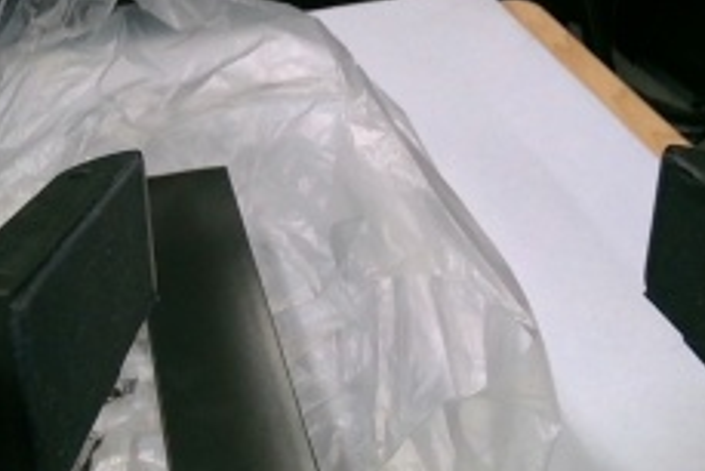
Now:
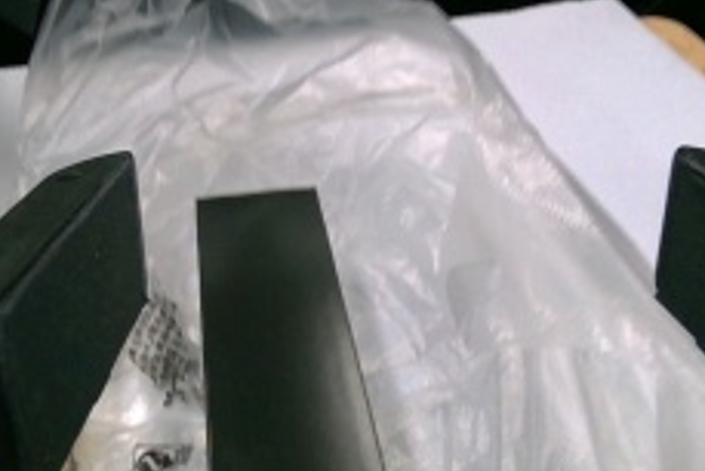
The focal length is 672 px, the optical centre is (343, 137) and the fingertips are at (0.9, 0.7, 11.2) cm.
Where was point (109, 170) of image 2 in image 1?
[118, 169]
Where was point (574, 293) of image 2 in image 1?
[416, 237]
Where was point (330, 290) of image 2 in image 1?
[242, 249]
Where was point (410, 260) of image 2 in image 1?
[307, 220]
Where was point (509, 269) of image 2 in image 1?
[373, 222]
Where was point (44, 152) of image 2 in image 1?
out of view
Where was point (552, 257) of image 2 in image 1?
[401, 211]
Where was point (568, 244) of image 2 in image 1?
[411, 201]
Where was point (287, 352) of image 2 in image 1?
[211, 297]
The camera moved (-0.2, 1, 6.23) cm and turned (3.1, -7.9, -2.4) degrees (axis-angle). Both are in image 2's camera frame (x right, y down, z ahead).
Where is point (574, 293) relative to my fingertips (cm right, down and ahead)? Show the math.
Same point in image 1: (416, 237)
Lens distortion: small
With the camera's turn undone = (416, 237) rotated by (-3.1, 7.9, 2.4) degrees = (508, 283)
Disparity in x = 508 - 574 = -66 px
Pixels from centre = 508 - 343 = 165 px
Depth = (focal length · move right - pixels from centre · move ahead) / disparity = (672 · (-0.2) - 165 · 6.23) / (-66) = (-134.4 - 1027.95) / (-66) = -1162.35 / (-66) = 17.6 cm
Right of the camera = (x - centre x) · depth / focal length = (574 - 343) · 17.6 / 672 = 6.1 cm
Down from the camera = (y - centre y) · depth / focal length = (293 - 137) · 17.6 / 672 = 4.1 cm
Offset = (right, down, depth) - fingertips = (6.1, 4.1, 17.6) - (0.9, 0.7, 11.2) = (5.2, 3.4, 6.4) cm
Would closing now pinch that exact spot? no
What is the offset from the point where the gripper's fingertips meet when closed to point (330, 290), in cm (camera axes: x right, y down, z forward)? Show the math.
Same point in image 1: (242, 249)
Lens distortion: small
With the camera's turn undone = (242, 249) rotated by (-3.1, 7.9, 2.4) degrees = (330, 283)
Disparity in y = 283 - 290 = -7 px, too small to triangulate
Estimated depth ≈ 22.6 cm
Right of the camera = (x - centre x) · depth / focal length = (330 - 343) · 22.6 / 672 = -0.4 cm
Down from the camera = (y - centre y) · depth / focal length = (290 - 137) · 22.6 / 672 = 5.1 cm
Offset = (right, down, depth) - fingertips = (-0.4, 5.1, 22.6) - (0.9, 0.7, 11.2) = (-1.3, 4.4, 11.4) cm
Would closing now pinch that exact spot? no
